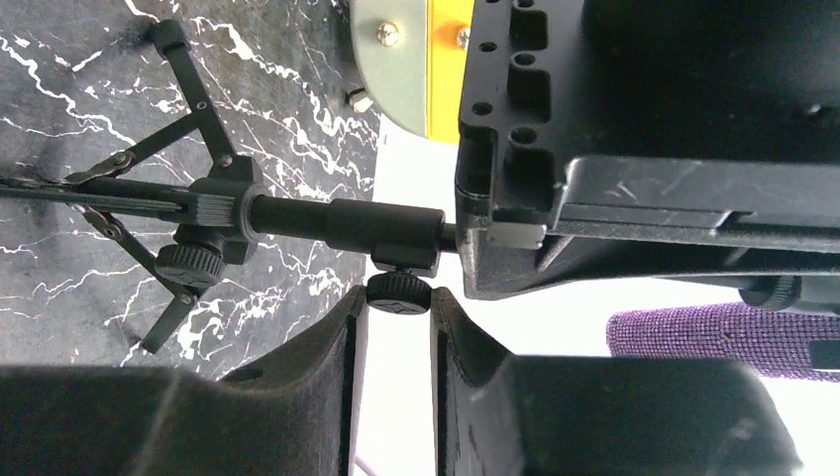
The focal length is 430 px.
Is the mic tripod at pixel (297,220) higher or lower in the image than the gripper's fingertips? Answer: Higher
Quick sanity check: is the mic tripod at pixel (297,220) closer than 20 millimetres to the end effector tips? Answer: Nope
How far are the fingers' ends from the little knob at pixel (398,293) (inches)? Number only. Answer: 0.5
